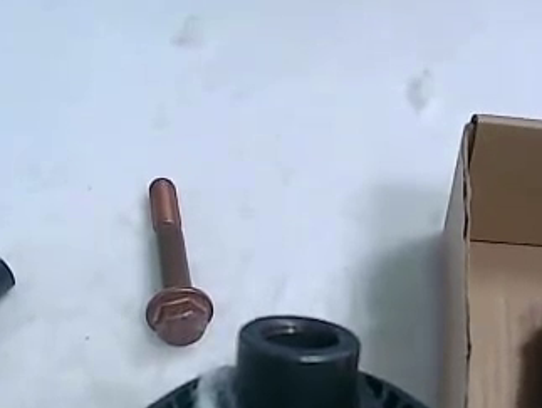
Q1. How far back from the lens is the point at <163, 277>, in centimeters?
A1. 25.1 cm

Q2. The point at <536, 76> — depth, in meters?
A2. 0.352 m

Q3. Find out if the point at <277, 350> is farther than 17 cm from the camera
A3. nope

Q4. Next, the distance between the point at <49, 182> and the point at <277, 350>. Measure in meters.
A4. 0.206 m

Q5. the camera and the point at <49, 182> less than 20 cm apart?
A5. nope

